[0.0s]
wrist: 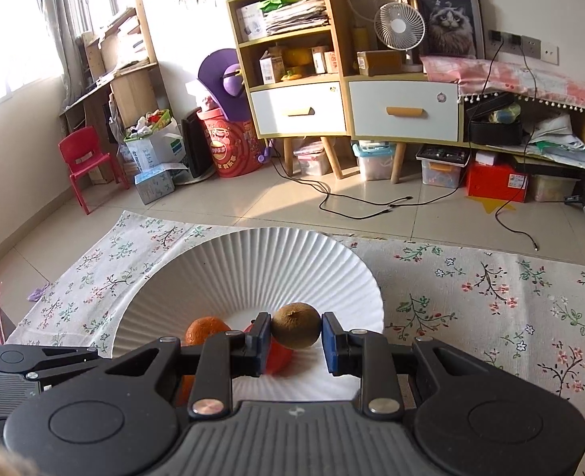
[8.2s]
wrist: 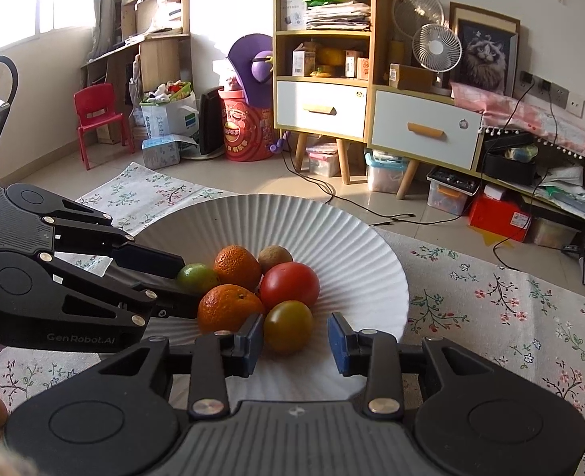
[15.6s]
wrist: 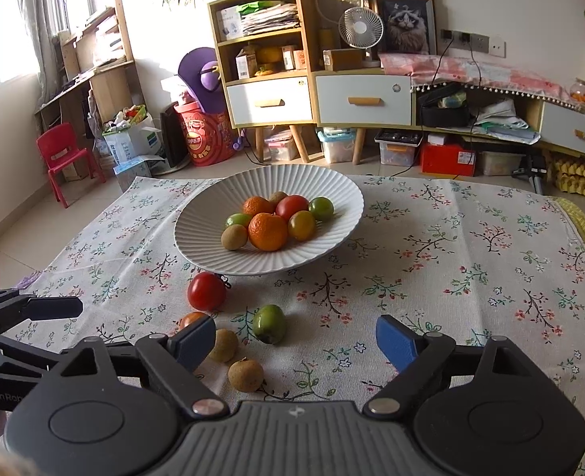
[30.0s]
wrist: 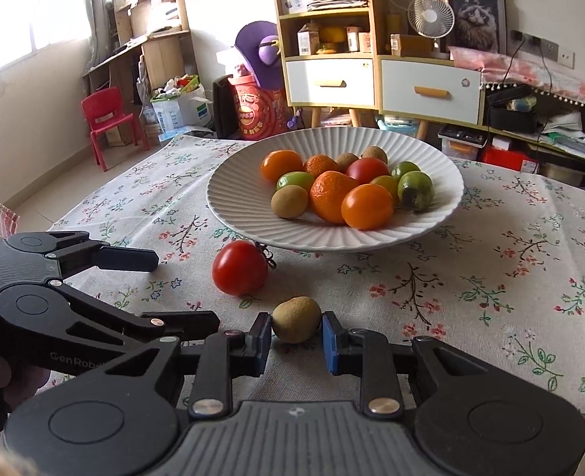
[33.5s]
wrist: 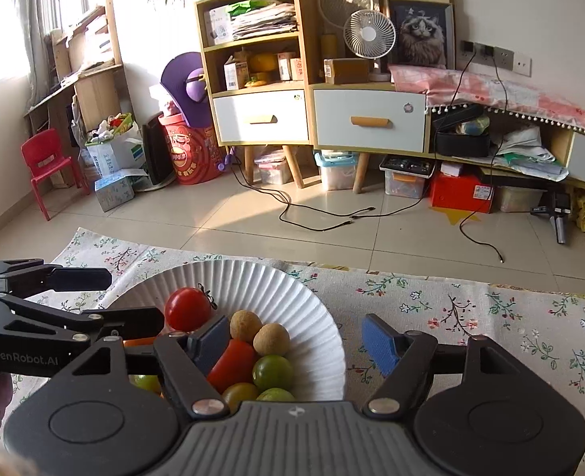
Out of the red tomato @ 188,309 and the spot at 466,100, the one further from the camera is the spot at 466,100.
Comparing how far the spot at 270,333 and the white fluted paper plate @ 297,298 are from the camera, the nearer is the spot at 270,333.
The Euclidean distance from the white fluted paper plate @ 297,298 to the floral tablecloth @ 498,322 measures 17.3 cm.
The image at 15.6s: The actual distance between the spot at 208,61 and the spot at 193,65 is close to 7.8 cm.
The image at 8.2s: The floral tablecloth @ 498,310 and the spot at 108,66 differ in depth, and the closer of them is the floral tablecloth @ 498,310.
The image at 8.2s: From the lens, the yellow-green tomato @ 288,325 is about 15.8 cm away.
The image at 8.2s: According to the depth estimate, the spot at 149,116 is 136.8 cm from the camera.
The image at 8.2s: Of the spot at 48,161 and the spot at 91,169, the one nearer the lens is the spot at 91,169.
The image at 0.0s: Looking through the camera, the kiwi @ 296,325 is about 13.5 cm away.
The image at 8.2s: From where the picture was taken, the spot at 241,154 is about 132.1 cm away.
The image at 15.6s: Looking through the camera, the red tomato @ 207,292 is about 25.6 cm away.
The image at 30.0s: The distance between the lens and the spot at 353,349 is 9.9 cm.
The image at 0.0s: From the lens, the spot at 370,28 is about 86.2 cm away.
